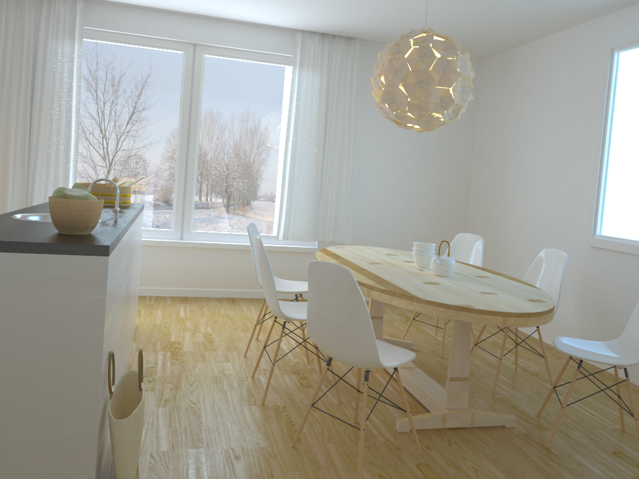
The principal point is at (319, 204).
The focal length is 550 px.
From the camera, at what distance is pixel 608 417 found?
320cm

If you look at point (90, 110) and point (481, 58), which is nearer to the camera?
point (90, 110)

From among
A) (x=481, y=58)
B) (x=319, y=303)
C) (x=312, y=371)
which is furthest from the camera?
(x=481, y=58)

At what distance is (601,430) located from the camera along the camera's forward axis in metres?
3.01

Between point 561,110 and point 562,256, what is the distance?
5.47 feet

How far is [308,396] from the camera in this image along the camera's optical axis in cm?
317

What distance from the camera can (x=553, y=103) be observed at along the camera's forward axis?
4866 mm

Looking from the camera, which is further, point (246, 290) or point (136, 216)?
point (246, 290)

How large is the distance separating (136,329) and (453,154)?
3.73 metres

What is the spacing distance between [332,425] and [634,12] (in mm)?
3608

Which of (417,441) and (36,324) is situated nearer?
(36,324)

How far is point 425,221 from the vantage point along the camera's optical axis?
6023mm

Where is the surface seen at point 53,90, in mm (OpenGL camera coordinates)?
(-2366, 1021, -4921)

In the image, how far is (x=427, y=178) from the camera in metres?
6.00

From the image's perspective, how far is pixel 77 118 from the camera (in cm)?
505

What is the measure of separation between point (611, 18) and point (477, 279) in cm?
250

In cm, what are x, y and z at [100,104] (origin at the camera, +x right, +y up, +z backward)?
(-206, 94, -519)

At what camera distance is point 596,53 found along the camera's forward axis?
173 inches

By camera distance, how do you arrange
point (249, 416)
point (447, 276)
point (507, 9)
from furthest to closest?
1. point (507, 9)
2. point (447, 276)
3. point (249, 416)

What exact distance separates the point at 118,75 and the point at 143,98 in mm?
308

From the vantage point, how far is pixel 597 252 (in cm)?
425

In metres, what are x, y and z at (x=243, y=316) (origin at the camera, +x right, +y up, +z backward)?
(-0.66, -0.98, -4.83)

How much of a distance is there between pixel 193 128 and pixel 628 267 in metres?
3.92
